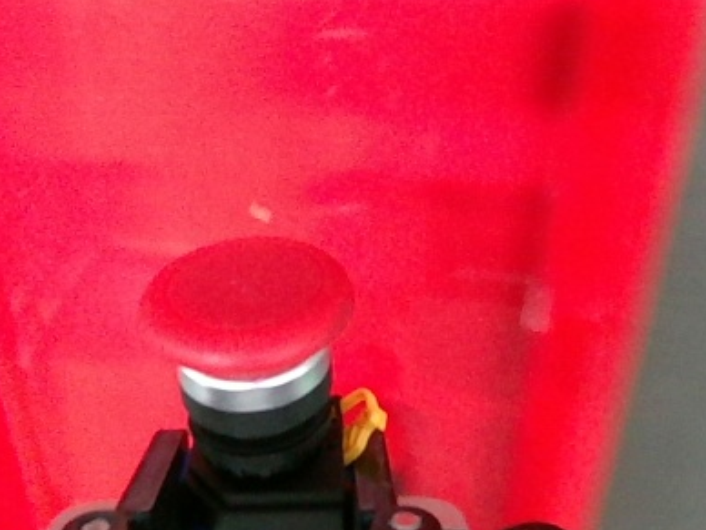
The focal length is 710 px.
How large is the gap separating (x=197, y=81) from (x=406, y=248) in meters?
0.090

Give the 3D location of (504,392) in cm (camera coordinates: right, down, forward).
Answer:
(5.7, 4.8, 27.2)

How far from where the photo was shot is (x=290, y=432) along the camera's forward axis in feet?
0.422

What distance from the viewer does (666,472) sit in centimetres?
28.7

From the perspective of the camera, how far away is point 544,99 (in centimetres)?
21.5

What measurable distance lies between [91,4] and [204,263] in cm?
12.4

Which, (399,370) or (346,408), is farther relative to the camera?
(399,370)

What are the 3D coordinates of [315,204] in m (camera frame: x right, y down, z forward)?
(-0.013, -0.021, 0.240)

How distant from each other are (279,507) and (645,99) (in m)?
0.142

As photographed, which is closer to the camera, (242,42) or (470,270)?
(242,42)

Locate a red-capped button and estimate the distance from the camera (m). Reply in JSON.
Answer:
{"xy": [250, 305], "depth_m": 0.123}

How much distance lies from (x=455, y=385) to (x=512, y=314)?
1.48 inches

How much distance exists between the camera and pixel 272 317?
4.73 inches

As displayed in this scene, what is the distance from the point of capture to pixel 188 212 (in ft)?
0.805

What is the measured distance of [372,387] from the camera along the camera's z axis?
0.277 metres

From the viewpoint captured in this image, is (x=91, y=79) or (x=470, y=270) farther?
(x=470, y=270)

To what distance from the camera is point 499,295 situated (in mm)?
252

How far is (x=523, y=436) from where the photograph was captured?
0.278 metres
